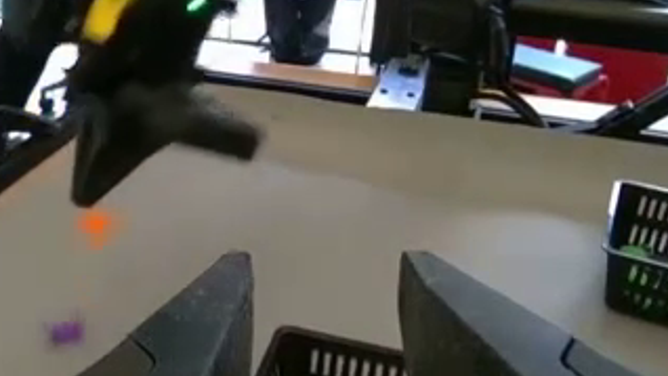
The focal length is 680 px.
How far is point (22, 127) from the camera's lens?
65.9 centimetres

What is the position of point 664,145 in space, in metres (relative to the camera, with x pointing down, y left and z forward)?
(-0.043, -0.326, 0.725)

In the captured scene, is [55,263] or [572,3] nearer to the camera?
[55,263]

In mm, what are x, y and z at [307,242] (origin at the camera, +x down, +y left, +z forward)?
(44, 23, 557)

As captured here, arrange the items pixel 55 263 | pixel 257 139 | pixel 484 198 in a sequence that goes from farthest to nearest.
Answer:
pixel 484 198, pixel 55 263, pixel 257 139

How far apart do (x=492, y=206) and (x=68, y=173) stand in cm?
39.3

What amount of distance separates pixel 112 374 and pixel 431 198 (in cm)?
57.8

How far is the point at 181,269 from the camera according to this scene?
511 mm

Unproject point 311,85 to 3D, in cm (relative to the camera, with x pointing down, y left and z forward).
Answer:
(-12.2, 2.9, 80.3)

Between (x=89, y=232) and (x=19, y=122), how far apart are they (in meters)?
0.194

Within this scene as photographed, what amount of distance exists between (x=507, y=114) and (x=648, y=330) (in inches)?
12.64

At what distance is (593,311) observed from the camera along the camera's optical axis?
1.670 feet

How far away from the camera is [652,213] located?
56.3cm

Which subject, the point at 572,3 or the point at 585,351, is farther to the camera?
the point at 572,3

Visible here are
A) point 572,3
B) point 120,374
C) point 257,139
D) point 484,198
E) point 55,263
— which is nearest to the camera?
point 120,374

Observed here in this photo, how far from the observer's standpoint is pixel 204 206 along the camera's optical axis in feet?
1.946

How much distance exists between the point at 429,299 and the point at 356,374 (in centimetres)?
30.6

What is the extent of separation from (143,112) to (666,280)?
1.196 ft

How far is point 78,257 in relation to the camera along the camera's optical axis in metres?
0.513

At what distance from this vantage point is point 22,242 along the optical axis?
52.3cm

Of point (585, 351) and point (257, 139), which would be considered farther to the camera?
point (257, 139)

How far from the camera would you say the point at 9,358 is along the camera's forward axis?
1.360 feet

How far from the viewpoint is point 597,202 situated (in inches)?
25.25
